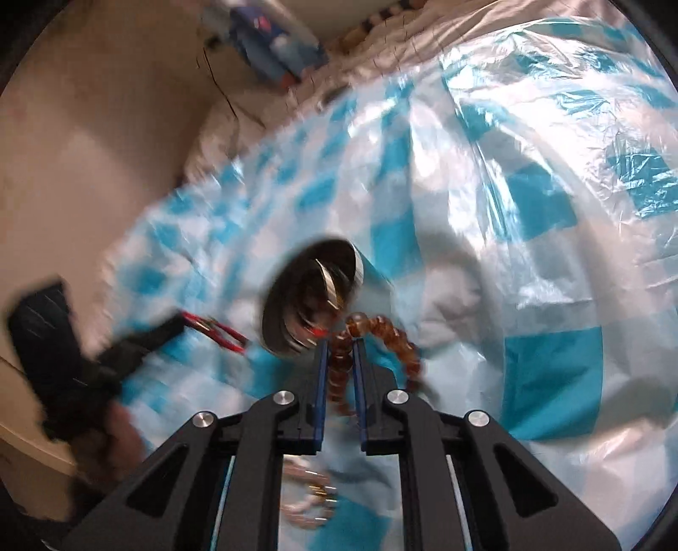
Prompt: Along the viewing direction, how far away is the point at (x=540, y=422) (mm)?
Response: 87 millimeters

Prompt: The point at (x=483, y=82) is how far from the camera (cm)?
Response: 19.3 centimeters

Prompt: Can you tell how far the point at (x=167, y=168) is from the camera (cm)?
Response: 76.4 centimeters

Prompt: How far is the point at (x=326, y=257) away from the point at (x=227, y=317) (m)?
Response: 0.165 meters

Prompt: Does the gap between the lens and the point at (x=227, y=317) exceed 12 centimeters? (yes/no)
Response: yes

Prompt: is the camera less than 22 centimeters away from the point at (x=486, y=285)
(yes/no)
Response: yes

